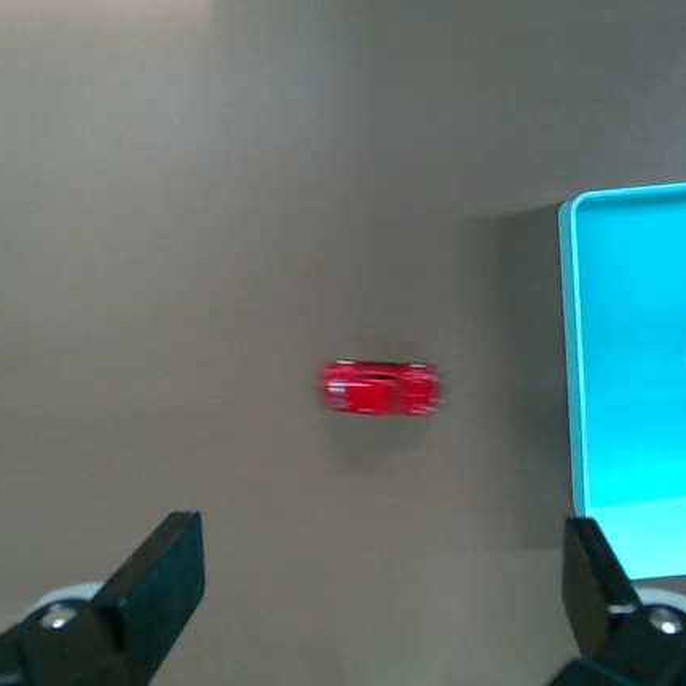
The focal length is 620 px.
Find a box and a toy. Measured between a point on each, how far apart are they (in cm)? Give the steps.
Box: pixel (570, 350), depth ≈ 54.9 cm
Toy: pixel (378, 386), depth ≈ 55.3 cm
Difference across the image ≈ 17.3 cm
Depth difference = 55.3 - 54.9 = 0.4 cm
Distance = sqrt(difference across the image^2 + depth difference^2) = sqrt(17.3^2 + 0.4^2) = 17.3 cm
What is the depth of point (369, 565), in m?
0.618
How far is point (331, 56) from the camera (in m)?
0.531
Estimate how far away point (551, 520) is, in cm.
60.5
